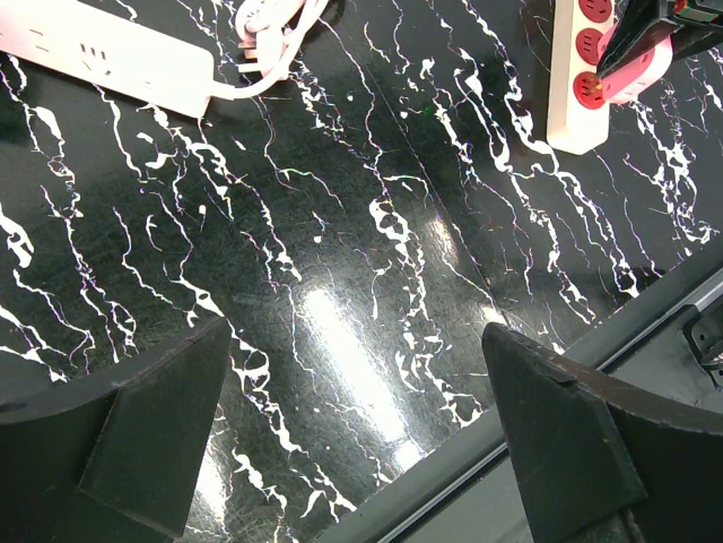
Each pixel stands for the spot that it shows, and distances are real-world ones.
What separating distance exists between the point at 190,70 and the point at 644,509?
338mm

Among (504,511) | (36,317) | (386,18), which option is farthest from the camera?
(386,18)

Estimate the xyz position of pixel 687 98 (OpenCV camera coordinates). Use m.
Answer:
(0.353, -0.192, 0.474)

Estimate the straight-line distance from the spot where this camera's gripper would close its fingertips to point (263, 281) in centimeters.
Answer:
20.5

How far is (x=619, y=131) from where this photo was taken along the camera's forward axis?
17.52 inches

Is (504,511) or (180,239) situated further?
(504,511)

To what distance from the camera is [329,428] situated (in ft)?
1.11

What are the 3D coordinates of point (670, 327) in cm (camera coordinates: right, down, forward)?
(30.6, 5.2, 43.4)

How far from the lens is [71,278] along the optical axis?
1.003ft

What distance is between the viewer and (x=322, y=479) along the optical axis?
33.4 cm

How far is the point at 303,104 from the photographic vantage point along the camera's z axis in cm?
36.3

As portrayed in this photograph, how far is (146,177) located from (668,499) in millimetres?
350

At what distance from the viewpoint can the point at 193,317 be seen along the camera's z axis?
32.4cm

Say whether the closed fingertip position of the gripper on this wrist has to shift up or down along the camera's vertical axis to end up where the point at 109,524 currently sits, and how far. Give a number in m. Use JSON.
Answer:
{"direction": "down", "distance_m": 0.027}

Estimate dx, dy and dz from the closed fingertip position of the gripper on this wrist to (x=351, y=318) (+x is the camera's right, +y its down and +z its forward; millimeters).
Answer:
(-7, 15, 204)

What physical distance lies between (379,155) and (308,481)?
0.27 metres

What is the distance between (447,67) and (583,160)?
16.1 cm

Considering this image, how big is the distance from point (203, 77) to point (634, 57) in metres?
0.33

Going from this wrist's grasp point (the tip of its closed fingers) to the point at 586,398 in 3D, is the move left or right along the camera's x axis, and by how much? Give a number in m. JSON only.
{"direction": "right", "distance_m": 0.045}

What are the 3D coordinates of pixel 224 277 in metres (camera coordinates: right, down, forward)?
(-0.105, 0.002, 0.332)

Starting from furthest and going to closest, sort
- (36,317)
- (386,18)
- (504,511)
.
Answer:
(386,18) > (504,511) > (36,317)

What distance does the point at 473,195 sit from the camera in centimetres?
39.4

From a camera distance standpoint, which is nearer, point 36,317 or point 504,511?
point 36,317

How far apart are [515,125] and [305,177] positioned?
0.684ft

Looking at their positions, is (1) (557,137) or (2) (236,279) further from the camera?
(1) (557,137)

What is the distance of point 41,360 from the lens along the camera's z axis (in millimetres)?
296

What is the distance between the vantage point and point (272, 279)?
341mm
